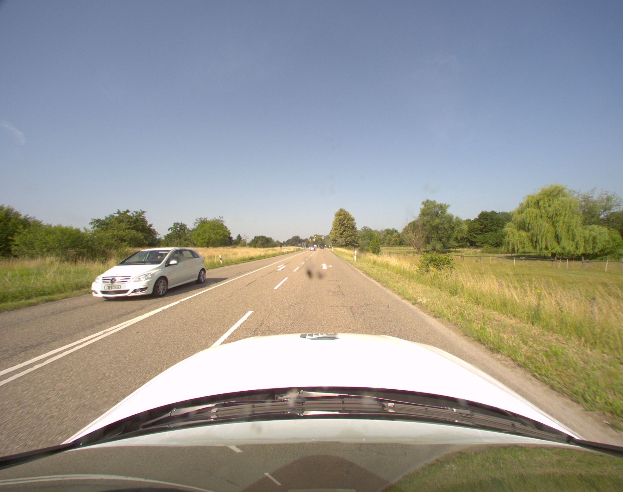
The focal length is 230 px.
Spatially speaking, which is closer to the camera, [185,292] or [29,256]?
[185,292]

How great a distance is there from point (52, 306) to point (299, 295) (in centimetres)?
684

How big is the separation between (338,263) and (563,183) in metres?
49.2

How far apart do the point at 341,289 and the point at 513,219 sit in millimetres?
54174

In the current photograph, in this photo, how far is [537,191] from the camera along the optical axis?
42833 millimetres

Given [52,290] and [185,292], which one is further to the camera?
[52,290]

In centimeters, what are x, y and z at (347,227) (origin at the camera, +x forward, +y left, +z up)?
(7715, -1033, 550)

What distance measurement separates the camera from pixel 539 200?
1697 inches

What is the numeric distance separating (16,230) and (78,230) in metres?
5.83

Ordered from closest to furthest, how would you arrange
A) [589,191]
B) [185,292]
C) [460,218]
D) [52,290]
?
[185,292]
[52,290]
[589,191]
[460,218]

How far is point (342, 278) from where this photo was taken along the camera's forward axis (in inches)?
427

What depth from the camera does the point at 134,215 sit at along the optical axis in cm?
4705

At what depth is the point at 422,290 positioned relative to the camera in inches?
285

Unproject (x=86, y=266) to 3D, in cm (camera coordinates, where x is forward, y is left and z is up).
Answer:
(1984, 1950, -183)

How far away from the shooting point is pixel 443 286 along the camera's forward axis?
27.4 feet

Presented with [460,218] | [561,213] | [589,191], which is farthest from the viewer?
[460,218]

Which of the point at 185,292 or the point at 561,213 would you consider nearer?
the point at 185,292

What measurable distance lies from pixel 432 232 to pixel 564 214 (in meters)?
34.6

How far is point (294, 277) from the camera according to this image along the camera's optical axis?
11608 millimetres

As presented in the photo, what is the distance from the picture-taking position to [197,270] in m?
9.86

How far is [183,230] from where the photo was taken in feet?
250

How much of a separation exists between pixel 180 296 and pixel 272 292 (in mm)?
2874

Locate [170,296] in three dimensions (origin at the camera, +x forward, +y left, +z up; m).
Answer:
(7.43, 4.63, -1.64)
